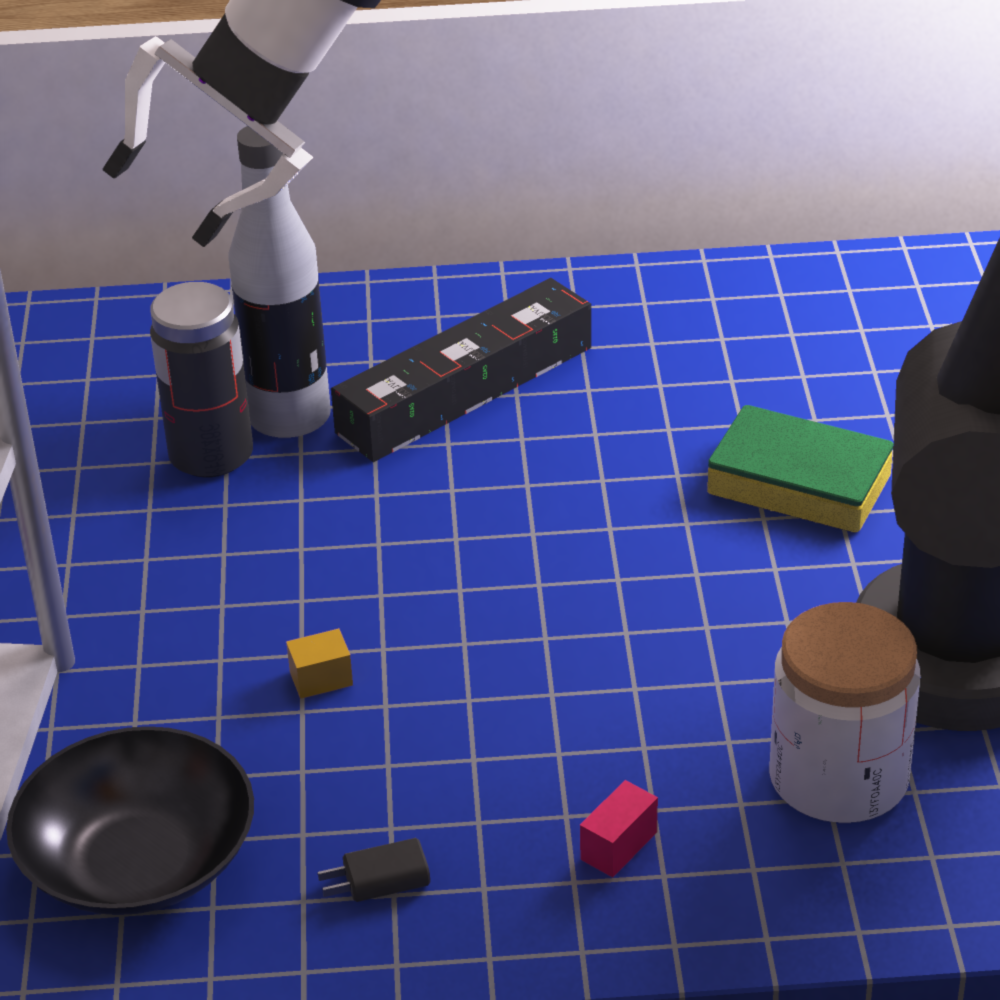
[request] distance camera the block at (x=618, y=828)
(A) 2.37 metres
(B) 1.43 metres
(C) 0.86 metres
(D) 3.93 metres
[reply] (B) 1.43 metres
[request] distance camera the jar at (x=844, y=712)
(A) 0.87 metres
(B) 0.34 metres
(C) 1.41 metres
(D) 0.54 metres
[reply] (C) 1.41 metres
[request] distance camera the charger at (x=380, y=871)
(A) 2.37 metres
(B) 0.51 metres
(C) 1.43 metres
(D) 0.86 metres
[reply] (C) 1.43 metres
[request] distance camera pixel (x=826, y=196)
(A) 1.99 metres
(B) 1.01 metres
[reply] (A) 1.99 metres
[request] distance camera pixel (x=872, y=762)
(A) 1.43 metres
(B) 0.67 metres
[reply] (A) 1.43 metres
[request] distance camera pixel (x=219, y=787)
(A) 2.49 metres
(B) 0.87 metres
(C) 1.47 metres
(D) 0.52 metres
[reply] (C) 1.47 metres
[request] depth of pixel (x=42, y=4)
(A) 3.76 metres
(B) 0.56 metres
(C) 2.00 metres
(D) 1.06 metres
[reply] (A) 3.76 metres
